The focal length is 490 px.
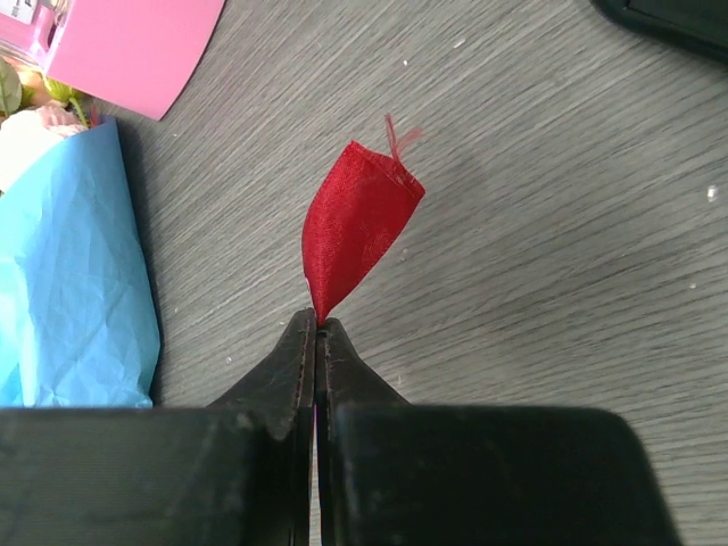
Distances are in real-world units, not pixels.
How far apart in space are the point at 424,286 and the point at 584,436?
14.9cm

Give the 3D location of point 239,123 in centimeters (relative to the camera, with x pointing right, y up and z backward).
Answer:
(-6.3, 7.5, -24.4)

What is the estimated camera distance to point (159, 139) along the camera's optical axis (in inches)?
11.31

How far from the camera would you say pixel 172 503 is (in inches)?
1.17

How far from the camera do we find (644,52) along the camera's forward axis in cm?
14.2

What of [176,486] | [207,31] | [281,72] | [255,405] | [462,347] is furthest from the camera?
[207,31]

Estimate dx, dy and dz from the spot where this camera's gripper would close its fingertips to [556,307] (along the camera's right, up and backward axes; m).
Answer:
(0.074, 0.007, -0.008)

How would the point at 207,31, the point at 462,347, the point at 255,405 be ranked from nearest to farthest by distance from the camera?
the point at 255,405, the point at 462,347, the point at 207,31

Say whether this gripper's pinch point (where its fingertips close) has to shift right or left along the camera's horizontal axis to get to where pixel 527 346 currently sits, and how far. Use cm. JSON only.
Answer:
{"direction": "right", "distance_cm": 6.7}

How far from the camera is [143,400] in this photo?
0.901ft

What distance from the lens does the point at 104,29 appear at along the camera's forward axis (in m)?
0.226

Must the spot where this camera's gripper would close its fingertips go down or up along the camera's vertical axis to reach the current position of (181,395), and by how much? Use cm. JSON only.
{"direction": "down", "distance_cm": 5.4}

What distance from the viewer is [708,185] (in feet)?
0.441

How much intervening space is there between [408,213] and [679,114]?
77 mm

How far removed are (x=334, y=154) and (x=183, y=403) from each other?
0.558 ft

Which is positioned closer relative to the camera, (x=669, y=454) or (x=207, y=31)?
(x=669, y=454)

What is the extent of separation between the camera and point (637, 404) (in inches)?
5.68

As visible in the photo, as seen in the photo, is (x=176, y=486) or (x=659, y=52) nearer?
(x=176, y=486)

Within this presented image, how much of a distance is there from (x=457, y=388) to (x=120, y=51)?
22.6 centimetres

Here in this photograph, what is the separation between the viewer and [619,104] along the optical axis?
146mm

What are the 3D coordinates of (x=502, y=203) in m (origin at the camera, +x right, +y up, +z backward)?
(0.045, 0.023, -0.166)

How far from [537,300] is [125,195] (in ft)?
0.779

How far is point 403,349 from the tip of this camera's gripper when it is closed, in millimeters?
51

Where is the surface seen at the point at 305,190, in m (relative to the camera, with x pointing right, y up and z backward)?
(-0.026, 0.037, -0.218)

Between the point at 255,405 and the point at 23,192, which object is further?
the point at 23,192

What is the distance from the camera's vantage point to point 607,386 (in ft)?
0.487

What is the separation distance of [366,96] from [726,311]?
139mm
